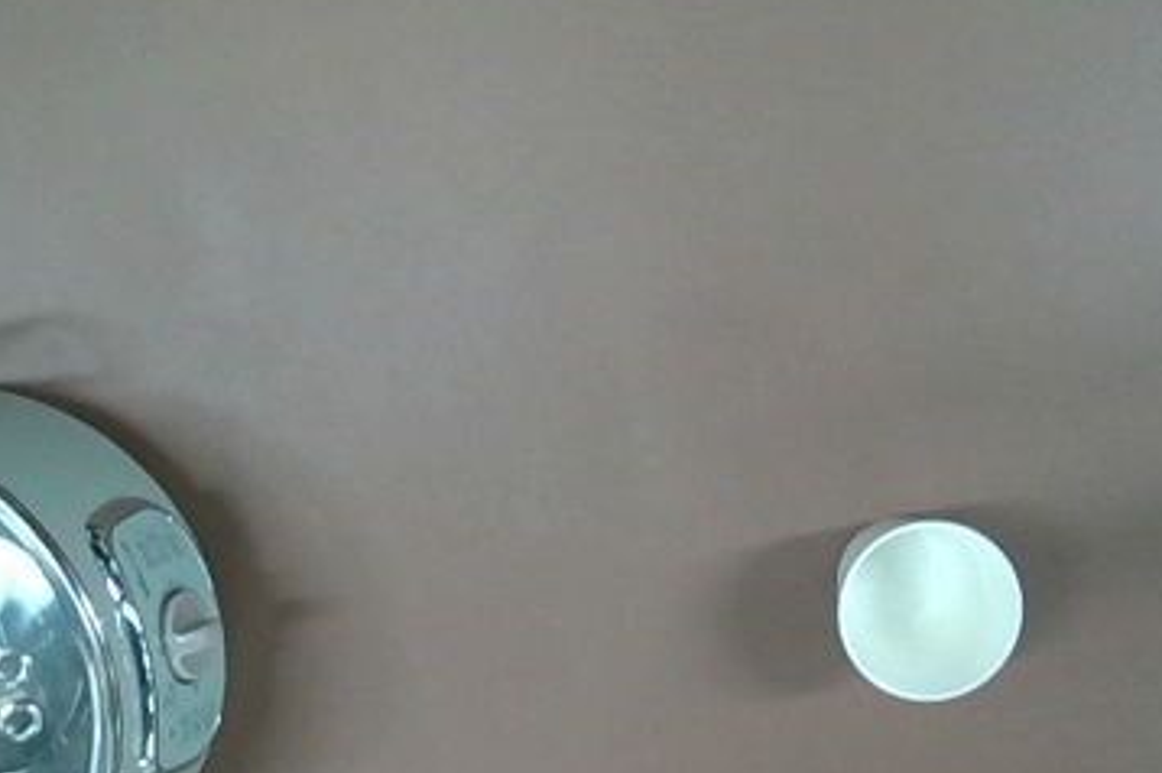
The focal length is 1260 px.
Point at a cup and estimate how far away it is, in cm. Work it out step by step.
Position in the image: (926, 592)
Opposite edges: (839, 610), (1020, 610)
Size in pixels = 1020 - 839 = 181 px
True size ~ 7.5 cm
Depth = focal length * true size / size in pixels = 1260 * 7.5 / 181 = 52.2 cm
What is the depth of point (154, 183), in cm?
59.8
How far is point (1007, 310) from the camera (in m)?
0.590
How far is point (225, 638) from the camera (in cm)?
63.2
